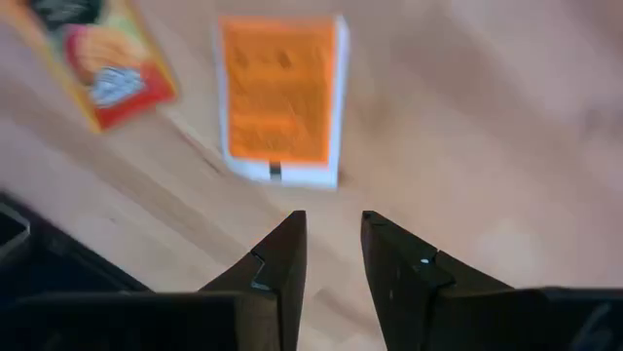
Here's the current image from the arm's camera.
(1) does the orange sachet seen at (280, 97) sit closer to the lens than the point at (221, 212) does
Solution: yes
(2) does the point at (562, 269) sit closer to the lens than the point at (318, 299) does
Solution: yes
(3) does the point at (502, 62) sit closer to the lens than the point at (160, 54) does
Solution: yes
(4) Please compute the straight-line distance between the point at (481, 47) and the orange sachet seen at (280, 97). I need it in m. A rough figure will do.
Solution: 0.09
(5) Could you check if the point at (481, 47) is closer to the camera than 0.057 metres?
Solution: no
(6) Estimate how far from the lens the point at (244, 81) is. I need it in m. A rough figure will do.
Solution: 0.16
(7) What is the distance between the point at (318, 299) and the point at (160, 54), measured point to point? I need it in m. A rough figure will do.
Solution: 0.18
